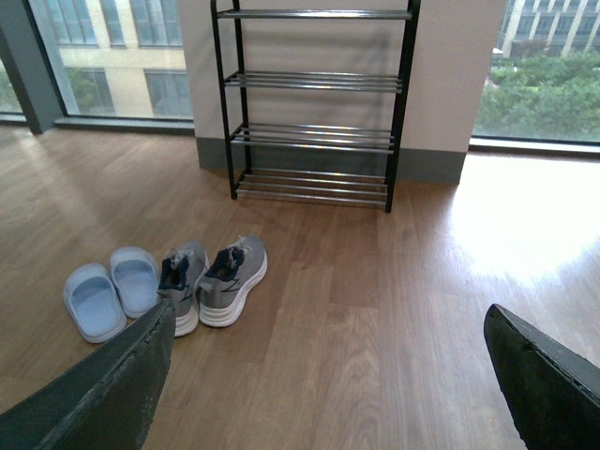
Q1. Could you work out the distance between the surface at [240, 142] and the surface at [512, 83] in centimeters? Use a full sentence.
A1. As the crow flies, the surface at [240, 142] to the surface at [512, 83] is 107.7 cm.

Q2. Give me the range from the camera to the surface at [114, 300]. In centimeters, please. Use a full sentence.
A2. The distance between the camera and the surface at [114, 300] comes out to 81.4 cm.

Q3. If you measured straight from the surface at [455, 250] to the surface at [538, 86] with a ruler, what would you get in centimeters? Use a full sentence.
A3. A string stretched from the surface at [455, 250] to the surface at [538, 86] would measure 91.0 cm.

